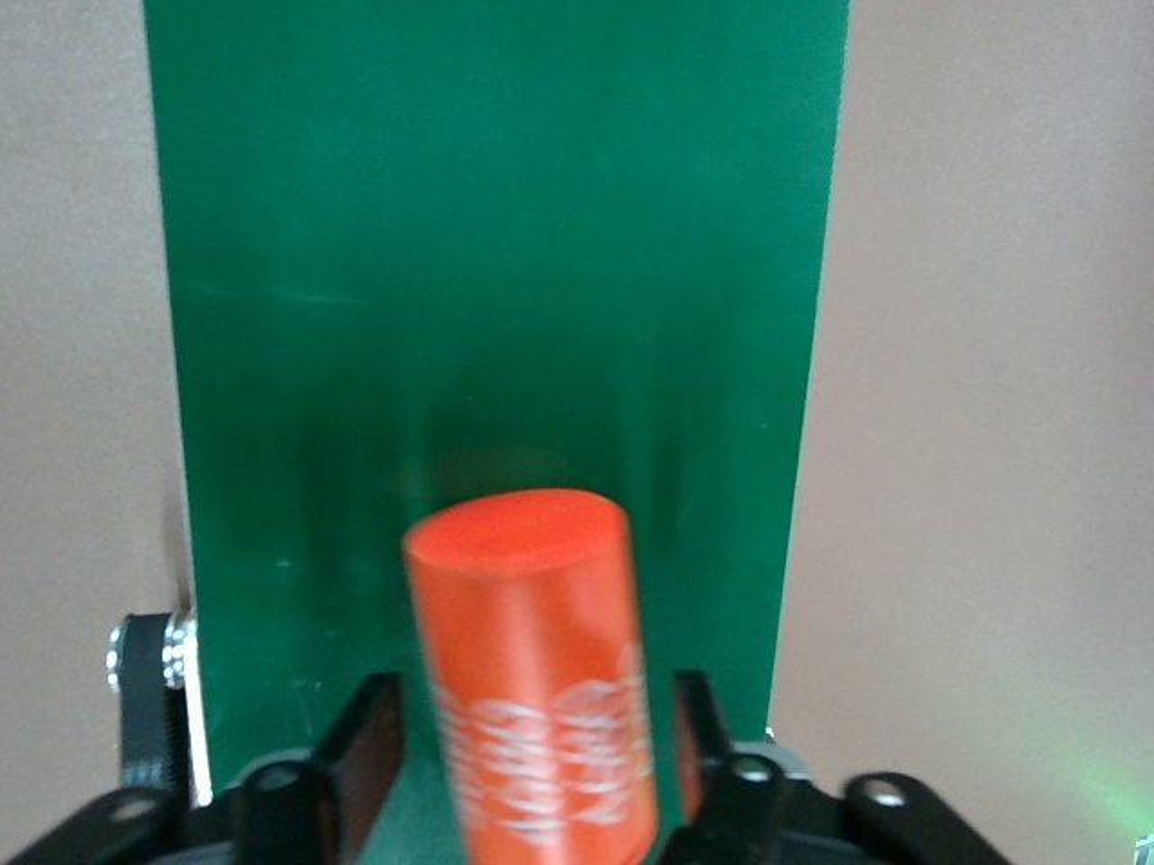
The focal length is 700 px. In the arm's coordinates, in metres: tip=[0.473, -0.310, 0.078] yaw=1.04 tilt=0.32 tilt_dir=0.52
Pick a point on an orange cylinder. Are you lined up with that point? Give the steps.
Orange cylinder: pixel (518, 575)
Spot straight below the gripper: (538, 704)
Gap right in the picture ≈ -0.007 m
Gap up in the picture ≈ 0.044 m
Picture right, in the arm's axes = (cos(yaw), sin(yaw)) = (cos(1.04), sin(1.04)) = (0.506, 0.862)
Picture up, in the arm's axes = (-sin(yaw), cos(yaw)) = (-0.862, 0.506)
Move = gap right × picture right + gap up × picture up = -0.007 × (0.506, 0.862) + 0.044 × (-0.862, 0.506) = (-0.041, 0.016) m
New position = tip + move = (0.473, -0.310) + (-0.041, 0.016) = (0.432, -0.294) m
Distance to move = √((-0.041)² + 0.016²) = 0.044 m
Lined up (within 0.02 m)? 0.044 ≥ 0.02, so no
